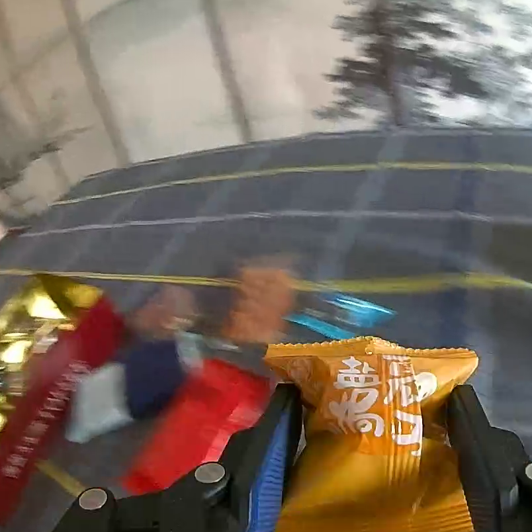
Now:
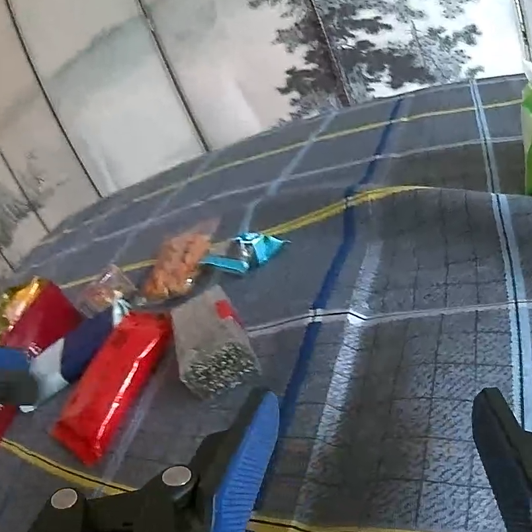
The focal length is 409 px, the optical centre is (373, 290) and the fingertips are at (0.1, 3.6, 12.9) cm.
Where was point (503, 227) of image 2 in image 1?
out of view
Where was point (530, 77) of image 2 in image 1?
out of view
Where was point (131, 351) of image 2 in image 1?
[223, 414]
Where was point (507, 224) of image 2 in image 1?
out of view
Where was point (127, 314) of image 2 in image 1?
[208, 360]
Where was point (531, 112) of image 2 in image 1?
out of view
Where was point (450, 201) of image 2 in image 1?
out of view
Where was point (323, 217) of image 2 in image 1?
[420, 288]
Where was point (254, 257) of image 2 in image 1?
[351, 325]
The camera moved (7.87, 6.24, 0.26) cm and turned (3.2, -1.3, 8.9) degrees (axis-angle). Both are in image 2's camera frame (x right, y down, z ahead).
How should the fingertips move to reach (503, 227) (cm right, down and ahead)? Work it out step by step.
Match in image 1: out of view, so can't triangulate
Depth ≈ 20.9 cm
Right of the camera ≈ 7.0 cm
Down from the camera ≈ -3.3 cm
Offset = (right, down, depth) − fingertips = (7.0, -3.3, 20.9) − (0.1, 3.6, 12.9) = (6.9, -6.9, 8.0) cm
If I closed now, would that point be between the fingertips? no
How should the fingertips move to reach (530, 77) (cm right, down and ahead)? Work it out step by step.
Match in image 1: out of view, so can't triangulate
Depth ≈ 23.5 cm
Right of the camera ≈ 10.6 cm
Down from the camera ≈ -14.5 cm
Offset = (right, down, depth) − fingertips = (10.6, -14.5, 23.5) − (0.1, 3.6, 12.9) = (10.5, -18.1, 10.6) cm
If I closed now, would that point be between the fingertips? no
